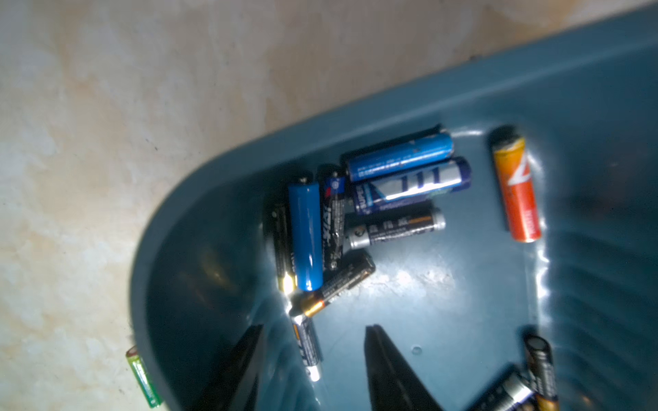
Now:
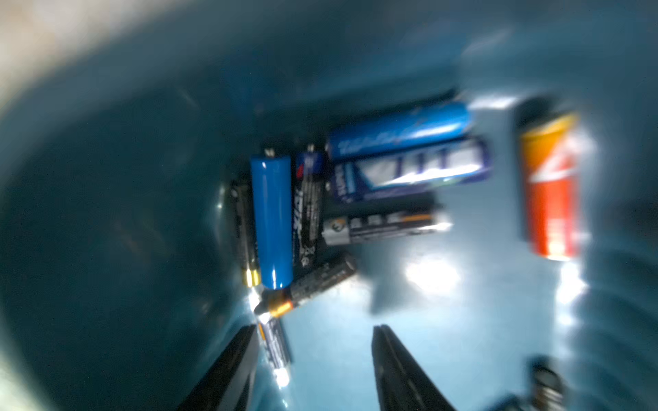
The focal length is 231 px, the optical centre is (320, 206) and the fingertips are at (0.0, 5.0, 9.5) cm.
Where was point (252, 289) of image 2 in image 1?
[288, 294]
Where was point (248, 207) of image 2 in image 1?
[286, 224]
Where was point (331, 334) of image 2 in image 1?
[356, 329]
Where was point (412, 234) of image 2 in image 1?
[417, 233]
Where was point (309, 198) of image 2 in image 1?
[335, 212]
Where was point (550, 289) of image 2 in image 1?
[527, 267]
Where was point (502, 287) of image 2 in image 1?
[491, 269]
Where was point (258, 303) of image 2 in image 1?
[292, 306]
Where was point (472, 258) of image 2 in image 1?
[465, 249]
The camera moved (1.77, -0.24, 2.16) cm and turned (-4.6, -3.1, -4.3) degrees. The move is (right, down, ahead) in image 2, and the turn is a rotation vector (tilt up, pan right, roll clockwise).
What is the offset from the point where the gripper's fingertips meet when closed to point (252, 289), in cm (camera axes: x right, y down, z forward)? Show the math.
In image 1: (288, 294)
Lens distortion: small
With the camera's turn undone = (288, 294) rotated by (4.6, 3.1, 4.3) degrees = (296, 271)
Shift in x = 296 − 252 = 44 px
Pixels from centre = 296 − 320 = -24 px
Depth = (focal length × move right − pixels from centre × move ahead) / shift = (231 × 1.77 − (-24) × 2.16) / 44 = (408.87 − (-51.84)) / 44 = 460.71 / 44 = 10.5 cm
Right of the camera ≈ -3.1 cm
Down from the camera ≈ 3.6 cm
Offset = (right, down, depth) − fingertips = (-3.1, 3.6, 10.5) − (0.0, 5.0, 9.5) = (-3.1, -1.4, 1.0) cm
Between the fingers? no
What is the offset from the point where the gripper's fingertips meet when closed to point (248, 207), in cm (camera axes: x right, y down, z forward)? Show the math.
In image 1: (286, 224)
Lens distortion: small
With the camera's turn undone = (286, 224) rotated by (4.6, 3.1, 4.3) degrees = (298, 203)
Shift in x = 298 − 248 = 50 px
Pixels from centre = 298 − 320 = -22 px
Depth = (focal length × move right − pixels from centre × move ahead) / shift = (231 × 1.77 − (-22) × 2.16) / 50 = (408.87 − (-47.52)) / 50 = 456.39 / 50 = 9.1 cm
Right of the camera = (x − centre x) × depth / focal length = (248 − 320) × 9.1 / 231 = -2.8 cm
Down from the camera = (y − centre y) × depth / focal length = (207 − 206) × 9.1 / 231 = 0.0 cm
Offset = (right, down, depth) − fingertips = (-2.8, 0.0, 9.1) − (0.0, 5.0, 9.5) = (-2.8, -5.0, -0.4) cm
Between the fingers? no
